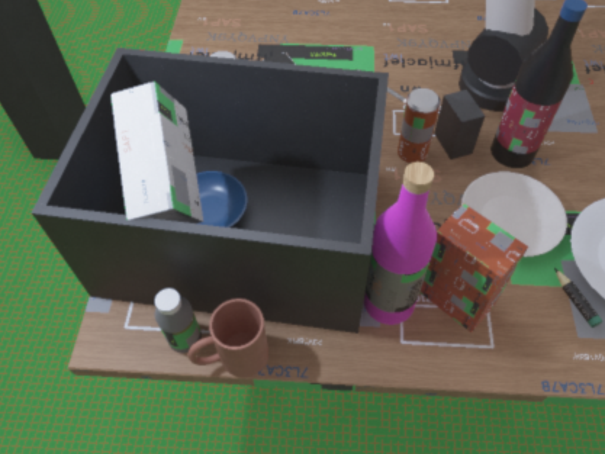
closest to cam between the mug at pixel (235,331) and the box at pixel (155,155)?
The box.
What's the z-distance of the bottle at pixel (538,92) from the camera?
84.0 cm.
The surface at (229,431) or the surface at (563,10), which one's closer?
The surface at (563,10).
